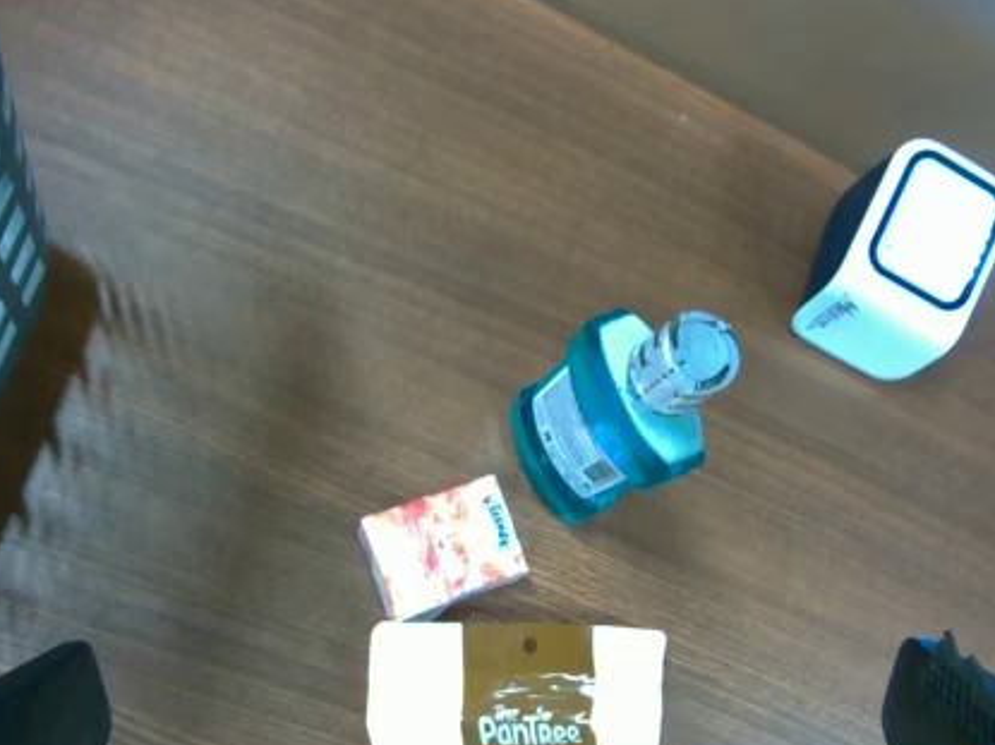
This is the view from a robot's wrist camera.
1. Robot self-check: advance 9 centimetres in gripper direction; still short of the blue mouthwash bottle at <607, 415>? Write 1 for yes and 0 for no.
1
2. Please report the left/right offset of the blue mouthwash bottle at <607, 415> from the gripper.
right 44 millimetres
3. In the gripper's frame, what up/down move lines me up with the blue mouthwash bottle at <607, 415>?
down 71 millimetres
